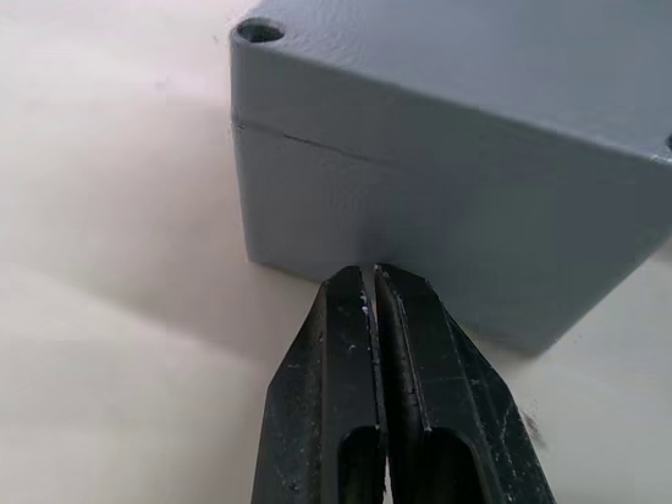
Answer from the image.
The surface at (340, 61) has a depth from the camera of 3 inches.
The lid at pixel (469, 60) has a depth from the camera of 3 inches.
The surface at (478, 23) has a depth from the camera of 3 inches.
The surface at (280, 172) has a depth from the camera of 3 inches.
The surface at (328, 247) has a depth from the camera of 4 inches.
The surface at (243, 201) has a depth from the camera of 4 inches.
